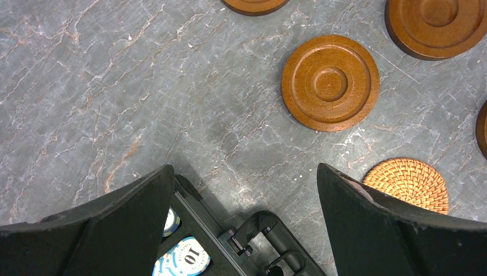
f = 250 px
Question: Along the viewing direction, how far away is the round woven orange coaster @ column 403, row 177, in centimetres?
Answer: Relative to the camera, the round woven orange coaster @ column 403, row 177 sits at a depth of 27.9 cm.

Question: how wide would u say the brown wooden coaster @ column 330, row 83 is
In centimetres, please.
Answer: The brown wooden coaster @ column 330, row 83 measures 10.9 cm across.

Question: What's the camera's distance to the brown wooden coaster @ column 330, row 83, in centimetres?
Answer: From where the picture was taken, the brown wooden coaster @ column 330, row 83 is about 28.6 cm away.

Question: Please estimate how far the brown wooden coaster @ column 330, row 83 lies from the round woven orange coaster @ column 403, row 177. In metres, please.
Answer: As the crow flies, the brown wooden coaster @ column 330, row 83 to the round woven orange coaster @ column 403, row 177 is 0.136 m.

